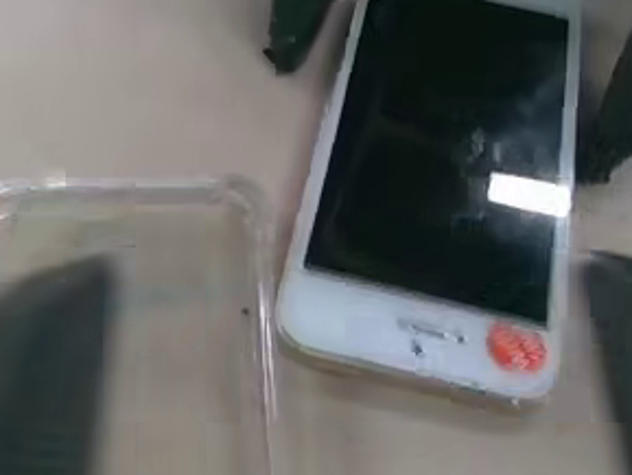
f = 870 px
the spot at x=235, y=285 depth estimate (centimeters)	17.2
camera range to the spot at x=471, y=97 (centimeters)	19.4
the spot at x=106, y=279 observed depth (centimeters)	9.9
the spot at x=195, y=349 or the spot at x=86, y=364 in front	spot at x=86, y=364
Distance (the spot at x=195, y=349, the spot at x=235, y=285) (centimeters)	1.6
